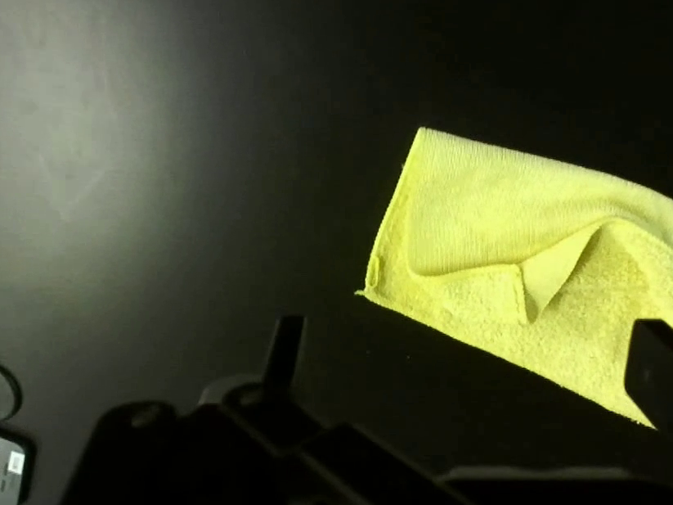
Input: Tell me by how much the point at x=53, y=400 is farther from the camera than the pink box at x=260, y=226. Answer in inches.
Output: No pink box in view
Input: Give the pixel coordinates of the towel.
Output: x=565, y=284
